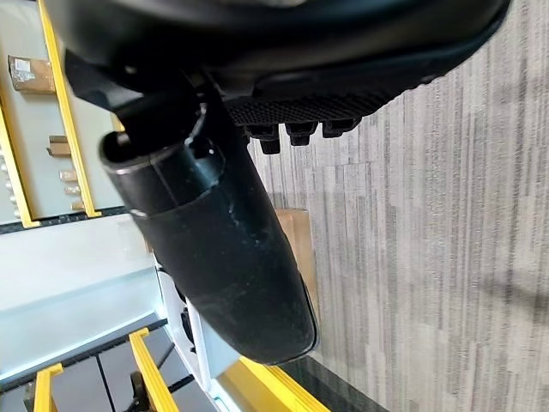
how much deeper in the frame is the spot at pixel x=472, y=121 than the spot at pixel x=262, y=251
50.6 cm
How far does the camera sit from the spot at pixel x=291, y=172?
109.9 cm
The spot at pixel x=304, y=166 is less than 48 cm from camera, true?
no
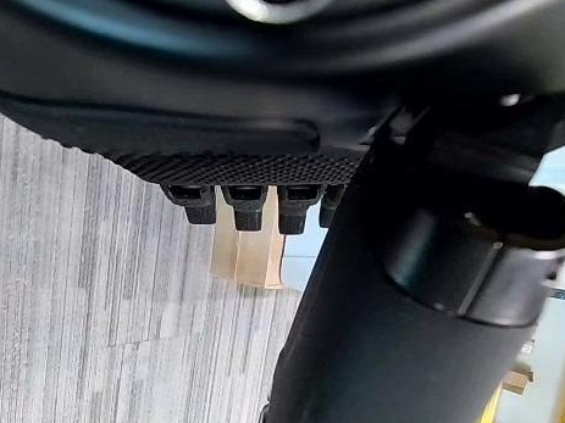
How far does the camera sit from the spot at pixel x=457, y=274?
5.6 cm
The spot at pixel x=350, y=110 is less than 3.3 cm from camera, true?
no
